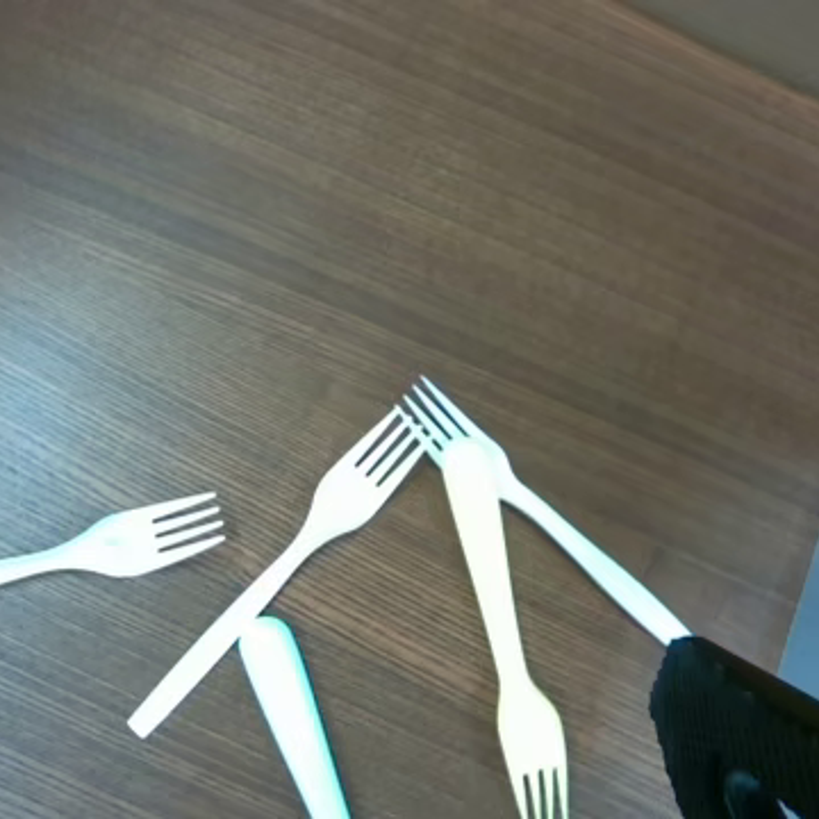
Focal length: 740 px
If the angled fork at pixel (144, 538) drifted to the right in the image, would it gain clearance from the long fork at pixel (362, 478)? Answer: no
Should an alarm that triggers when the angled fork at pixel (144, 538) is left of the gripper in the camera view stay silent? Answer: no
